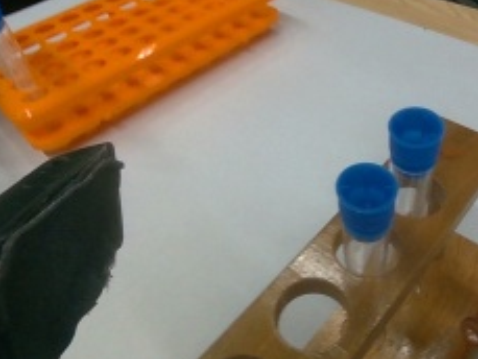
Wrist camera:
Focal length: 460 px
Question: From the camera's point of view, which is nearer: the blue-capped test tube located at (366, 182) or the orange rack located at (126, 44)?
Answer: The blue-capped test tube is the nearer one.

